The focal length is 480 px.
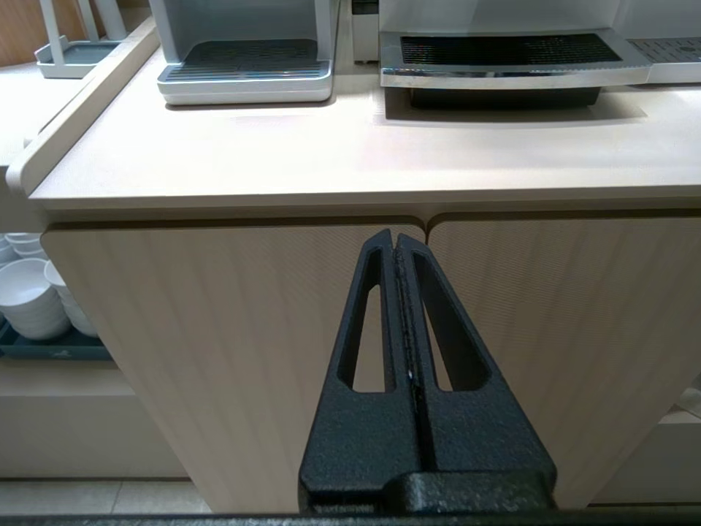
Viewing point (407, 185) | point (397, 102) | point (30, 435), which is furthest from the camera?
point (30, 435)

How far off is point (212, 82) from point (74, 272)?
27.0cm

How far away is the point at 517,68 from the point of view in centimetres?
51.5

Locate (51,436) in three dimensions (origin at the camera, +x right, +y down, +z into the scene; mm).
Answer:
(-628, 364, 988)

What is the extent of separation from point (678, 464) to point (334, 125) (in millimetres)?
907

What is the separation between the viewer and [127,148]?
52.6 cm

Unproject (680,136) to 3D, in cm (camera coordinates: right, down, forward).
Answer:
(36.1, -13.9, 51.3)

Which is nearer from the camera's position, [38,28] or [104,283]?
[104,283]

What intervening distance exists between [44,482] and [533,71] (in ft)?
4.456

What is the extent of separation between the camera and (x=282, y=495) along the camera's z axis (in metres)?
0.956

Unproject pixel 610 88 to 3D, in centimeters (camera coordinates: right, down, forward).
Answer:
(33.3, -22.4, 60.5)

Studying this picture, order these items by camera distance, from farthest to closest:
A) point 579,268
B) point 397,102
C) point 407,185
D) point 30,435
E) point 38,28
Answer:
point 30,435
point 38,28
point 397,102
point 579,268
point 407,185

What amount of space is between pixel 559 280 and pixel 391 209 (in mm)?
212

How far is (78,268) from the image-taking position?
1.687 feet

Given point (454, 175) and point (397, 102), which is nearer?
point (454, 175)

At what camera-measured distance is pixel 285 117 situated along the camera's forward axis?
0.571 meters

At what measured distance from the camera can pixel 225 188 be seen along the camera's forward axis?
45.9cm

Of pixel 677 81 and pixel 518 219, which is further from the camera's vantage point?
pixel 677 81

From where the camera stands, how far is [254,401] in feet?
2.305

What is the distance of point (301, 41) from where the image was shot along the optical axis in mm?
663

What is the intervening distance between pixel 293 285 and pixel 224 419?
332mm

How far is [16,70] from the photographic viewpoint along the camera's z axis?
72.2 cm

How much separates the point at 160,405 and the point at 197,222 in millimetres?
370
